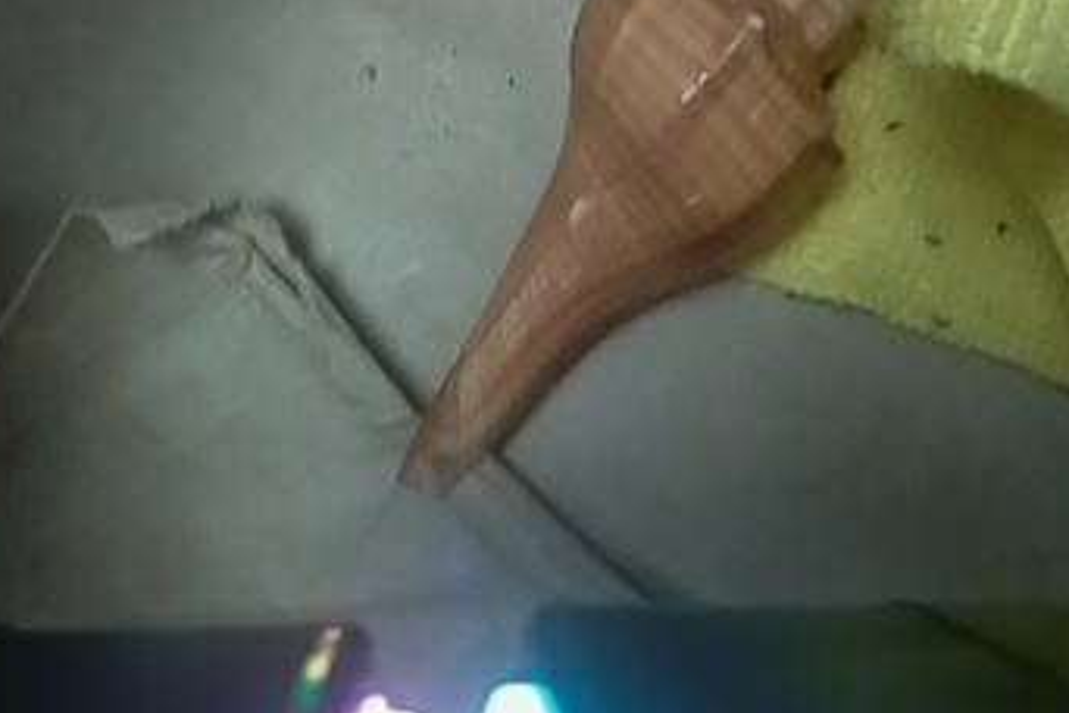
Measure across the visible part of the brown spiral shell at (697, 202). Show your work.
Physical size ≈ 2.7 cm
Edges: (563, 149), (784, 237)
Size in pixels = sqrt((784 - 563)^2 + (237 - 149)^2) = 238 px
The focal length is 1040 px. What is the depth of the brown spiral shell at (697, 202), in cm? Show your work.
Depth = focal length * physical size / size in pixels = 1040 * 2.7 / 238 = 11.8 cm
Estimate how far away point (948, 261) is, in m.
0.12
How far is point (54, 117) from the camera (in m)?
0.14
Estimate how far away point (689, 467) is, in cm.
13.2
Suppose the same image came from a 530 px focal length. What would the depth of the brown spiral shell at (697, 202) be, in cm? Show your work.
Depth = focal length * physical size / size in pixels = 530 * 2.7 / 238 = 6.0 cm
